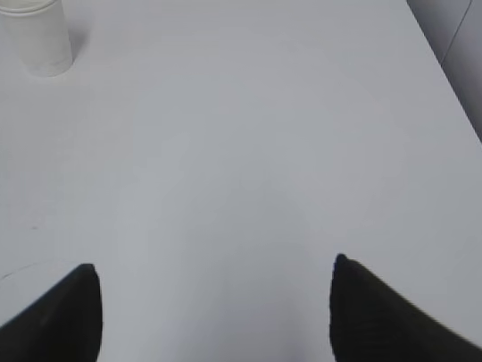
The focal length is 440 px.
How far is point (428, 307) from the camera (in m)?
0.343
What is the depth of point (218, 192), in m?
0.409
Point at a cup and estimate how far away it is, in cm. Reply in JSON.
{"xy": [35, 22], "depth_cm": 44.6}
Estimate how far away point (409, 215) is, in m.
0.394
